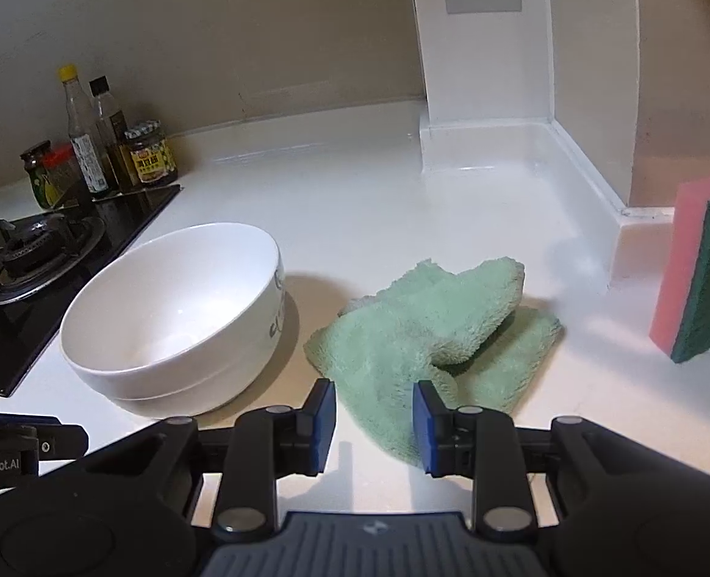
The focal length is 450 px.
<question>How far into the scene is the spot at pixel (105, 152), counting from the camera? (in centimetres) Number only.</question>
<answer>63.7</answer>
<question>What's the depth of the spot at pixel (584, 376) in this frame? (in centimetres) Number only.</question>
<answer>24.9</answer>
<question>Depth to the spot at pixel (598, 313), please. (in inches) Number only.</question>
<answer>11.4</answer>
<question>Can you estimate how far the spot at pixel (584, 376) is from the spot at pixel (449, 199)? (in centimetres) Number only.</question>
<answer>26.0</answer>
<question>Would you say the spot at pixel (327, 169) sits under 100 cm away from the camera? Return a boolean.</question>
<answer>True</answer>
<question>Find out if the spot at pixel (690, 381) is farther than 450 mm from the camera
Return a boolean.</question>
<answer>False</answer>
